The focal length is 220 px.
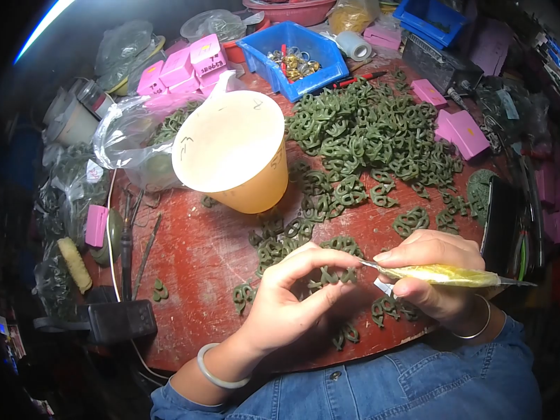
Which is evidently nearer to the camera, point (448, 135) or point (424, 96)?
point (448, 135)

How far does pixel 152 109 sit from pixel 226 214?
217 millimetres

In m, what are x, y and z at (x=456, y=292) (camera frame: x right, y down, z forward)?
(0.142, 0.067, 0.122)

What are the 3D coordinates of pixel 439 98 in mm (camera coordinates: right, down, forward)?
(289, -218, 281)

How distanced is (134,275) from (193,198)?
17.7cm

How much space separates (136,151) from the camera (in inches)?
8.93

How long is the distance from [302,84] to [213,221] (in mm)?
246

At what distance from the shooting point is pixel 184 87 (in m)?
0.290

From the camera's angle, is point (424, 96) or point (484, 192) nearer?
point (484, 192)

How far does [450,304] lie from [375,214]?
163 millimetres

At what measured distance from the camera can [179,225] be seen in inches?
12.12

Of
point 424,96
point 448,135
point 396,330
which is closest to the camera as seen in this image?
point 396,330

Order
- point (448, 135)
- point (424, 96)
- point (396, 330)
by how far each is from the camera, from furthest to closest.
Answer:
point (424, 96) → point (448, 135) → point (396, 330)

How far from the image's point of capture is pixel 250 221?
29.2 cm

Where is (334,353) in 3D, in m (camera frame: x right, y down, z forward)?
(0.066, 0.186, 0.226)

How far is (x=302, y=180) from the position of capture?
0.285 m

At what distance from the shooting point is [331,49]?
0.278m

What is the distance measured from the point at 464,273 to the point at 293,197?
0.748 ft

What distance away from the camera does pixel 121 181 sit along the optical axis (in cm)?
36.3

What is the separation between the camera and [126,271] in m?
0.287

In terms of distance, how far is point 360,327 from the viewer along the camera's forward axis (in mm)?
232

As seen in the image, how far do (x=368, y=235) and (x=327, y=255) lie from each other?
0.109m
